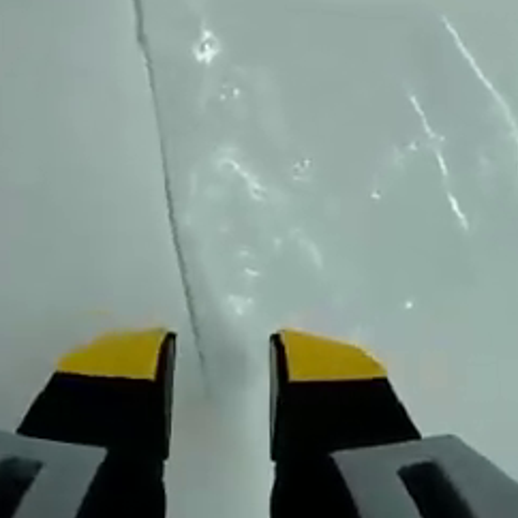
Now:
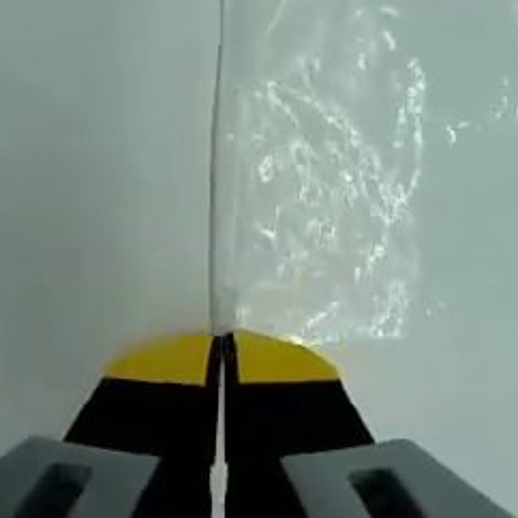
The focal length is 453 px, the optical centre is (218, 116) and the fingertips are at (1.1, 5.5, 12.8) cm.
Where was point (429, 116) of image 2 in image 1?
[339, 156]
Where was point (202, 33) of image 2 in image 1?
[138, 116]
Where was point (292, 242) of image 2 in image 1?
[251, 284]
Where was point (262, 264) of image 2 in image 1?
[231, 308]
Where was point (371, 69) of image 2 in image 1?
[283, 126]
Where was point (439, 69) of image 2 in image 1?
[340, 114]
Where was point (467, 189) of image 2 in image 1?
[383, 210]
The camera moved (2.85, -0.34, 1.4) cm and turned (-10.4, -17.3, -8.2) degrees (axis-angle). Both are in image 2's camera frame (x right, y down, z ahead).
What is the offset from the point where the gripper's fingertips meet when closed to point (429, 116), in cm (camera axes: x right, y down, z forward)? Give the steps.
Same point in image 1: (339, 156)
Lens distortion: too large to triangulate
Depth by eye ≈ 15.2 cm
Right of the camera ≈ 7.6 cm
Down from the camera ≈ 0.0 cm
Offset = (right, down, depth) − fingertips = (7.6, 0.0, 15.2) − (1.1, 5.5, 12.8) = (6.5, -5.5, 2.4) cm
Would closing now pinch that exact spot? no
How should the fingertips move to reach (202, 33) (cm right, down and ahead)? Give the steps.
Same point in image 1: (138, 116)
Lens distortion: small
Corrected for the turn = (138, 116) rotated by (10.4, 17.3, 8.2) degrees = (282, 31)
Shift in x = 282 − 202 = 80 px
Pixels from centre = 282 − 218 = 64 px
Depth = (focal length × move right − pixels from centre × move ahead) ÷ shift = (453 × 2.85 − 64 × 1.4) ÷ 80 = (1291.05 − 89.6) ÷ 80 = 1201.45 ÷ 80 = 15.0 cm
Right of the camera = (x − centre x) × depth ÷ focal length = (202 − 218) × 15.0 ÷ 453 = -0.5 cm
Down from the camera = (y − centre y) × depth ÷ focal length = (33 − 116) × 15.0 ÷ 453 = -2.7 cm
Offset = (right, down, depth) − fingertips = (-0.5, -2.7, 15.0) − (1.1, 5.5, 12.8) = (-1.6, -8.2, 2.2) cm
Would closing now pinch that exact spot? no
